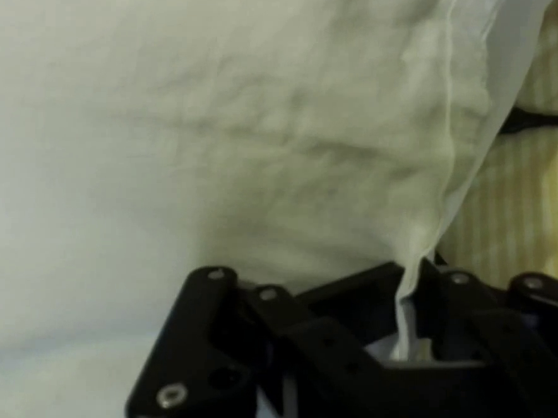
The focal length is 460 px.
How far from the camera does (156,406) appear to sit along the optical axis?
0.09 metres

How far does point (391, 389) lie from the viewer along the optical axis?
77mm

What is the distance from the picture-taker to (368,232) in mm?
155

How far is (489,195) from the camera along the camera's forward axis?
0.25 m

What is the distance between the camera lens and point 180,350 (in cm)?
10.0

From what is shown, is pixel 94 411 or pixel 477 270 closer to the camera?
pixel 94 411

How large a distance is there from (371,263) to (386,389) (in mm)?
81

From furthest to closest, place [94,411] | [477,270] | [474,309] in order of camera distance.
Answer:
[477,270]
[94,411]
[474,309]

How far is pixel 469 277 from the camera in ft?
0.41

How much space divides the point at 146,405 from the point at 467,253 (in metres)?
0.20

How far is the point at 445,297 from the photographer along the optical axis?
4.82 inches

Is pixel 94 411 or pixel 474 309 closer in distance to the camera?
pixel 474 309

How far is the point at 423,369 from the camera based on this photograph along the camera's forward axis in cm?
8.5

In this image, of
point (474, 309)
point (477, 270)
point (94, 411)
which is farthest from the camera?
point (477, 270)

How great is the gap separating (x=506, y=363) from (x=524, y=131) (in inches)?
7.91

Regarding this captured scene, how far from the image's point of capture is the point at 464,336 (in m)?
0.11

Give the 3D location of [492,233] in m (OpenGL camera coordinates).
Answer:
(0.114, -0.013, -0.240)

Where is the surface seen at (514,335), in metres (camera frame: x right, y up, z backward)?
(0.049, -0.026, -0.093)

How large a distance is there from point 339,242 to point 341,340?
0.07 m

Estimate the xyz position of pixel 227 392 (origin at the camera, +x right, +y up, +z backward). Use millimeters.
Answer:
(-10, -35, -89)

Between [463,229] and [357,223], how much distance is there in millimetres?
122
